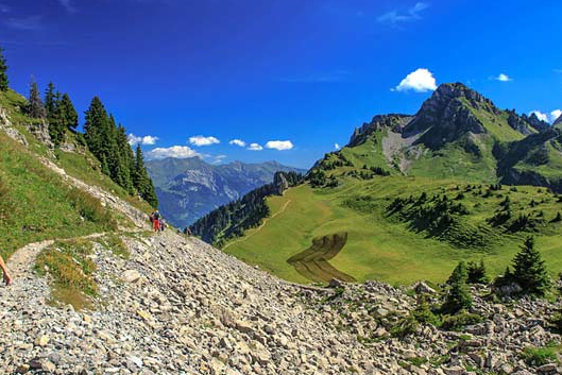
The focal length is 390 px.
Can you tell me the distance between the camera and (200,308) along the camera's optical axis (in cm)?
2112

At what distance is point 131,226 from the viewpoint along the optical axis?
41595 millimetres

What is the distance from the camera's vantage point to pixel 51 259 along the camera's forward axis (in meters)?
19.8

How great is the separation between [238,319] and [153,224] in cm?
2657

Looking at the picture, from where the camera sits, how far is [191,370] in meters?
14.1

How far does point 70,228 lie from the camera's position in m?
30.2

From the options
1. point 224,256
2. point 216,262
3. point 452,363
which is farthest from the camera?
point 224,256

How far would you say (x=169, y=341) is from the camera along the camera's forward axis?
15.9m

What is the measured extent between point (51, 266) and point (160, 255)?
427 inches

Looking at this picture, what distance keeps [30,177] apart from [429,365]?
35.2 m

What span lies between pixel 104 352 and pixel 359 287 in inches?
1294

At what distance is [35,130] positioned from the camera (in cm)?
6913

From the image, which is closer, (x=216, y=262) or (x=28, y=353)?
(x=28, y=353)

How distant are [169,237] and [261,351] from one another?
2570cm

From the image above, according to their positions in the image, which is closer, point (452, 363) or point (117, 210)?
point (452, 363)

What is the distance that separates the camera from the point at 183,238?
4847cm

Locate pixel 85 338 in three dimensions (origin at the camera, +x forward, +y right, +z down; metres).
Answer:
(13.24, -6.76, 5.21)

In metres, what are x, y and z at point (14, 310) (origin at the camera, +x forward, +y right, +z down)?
(13.88, -9.72, 4.49)

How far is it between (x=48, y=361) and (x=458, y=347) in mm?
25882

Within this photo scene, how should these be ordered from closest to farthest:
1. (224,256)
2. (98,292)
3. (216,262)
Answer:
(98,292) → (216,262) → (224,256)

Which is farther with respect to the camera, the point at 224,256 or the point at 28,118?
the point at 28,118

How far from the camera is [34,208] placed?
2880cm

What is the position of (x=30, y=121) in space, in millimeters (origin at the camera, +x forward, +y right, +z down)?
(70269, -46090, -12037)
